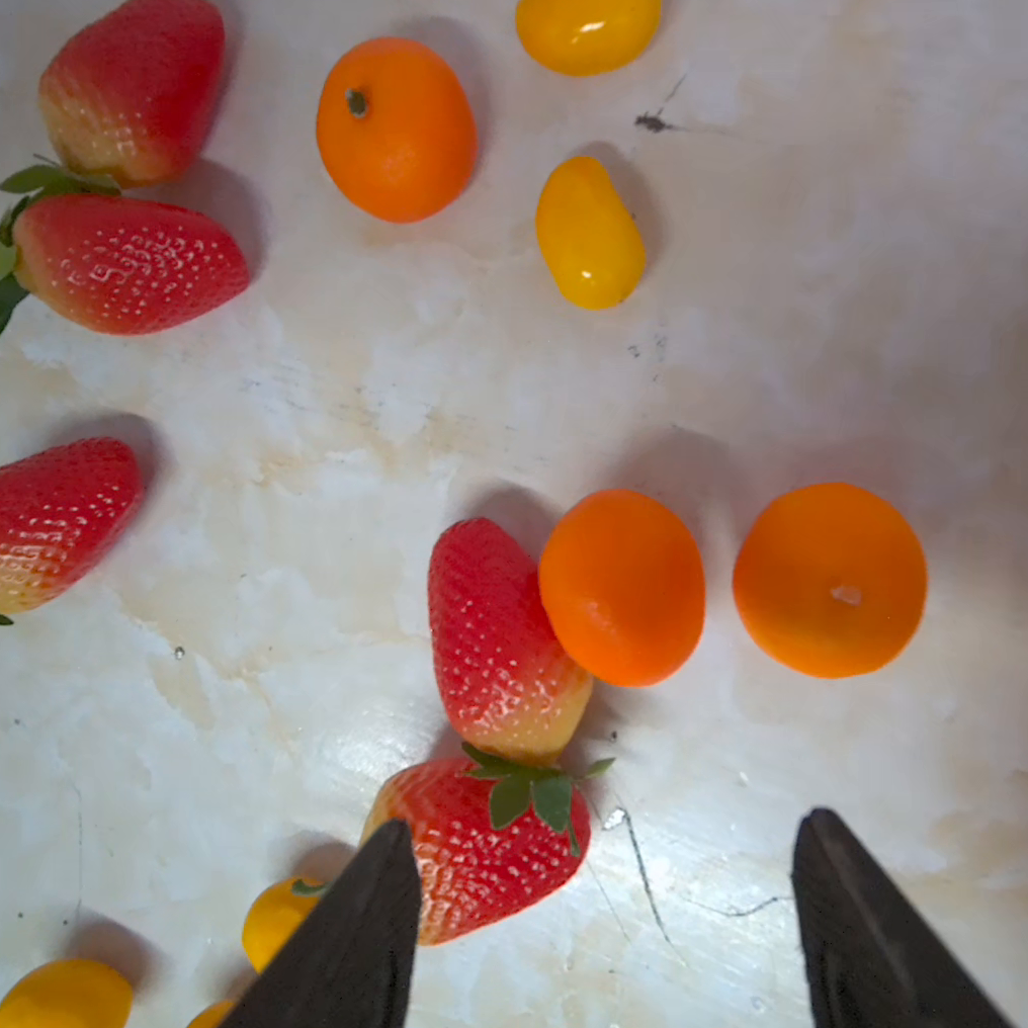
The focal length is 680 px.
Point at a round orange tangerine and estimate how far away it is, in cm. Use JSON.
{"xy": [831, 571], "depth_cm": 15.4}
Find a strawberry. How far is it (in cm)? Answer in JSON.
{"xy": [28, 524], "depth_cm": 19.4}
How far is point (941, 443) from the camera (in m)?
0.18
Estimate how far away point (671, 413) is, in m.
0.19
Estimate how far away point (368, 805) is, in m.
0.20
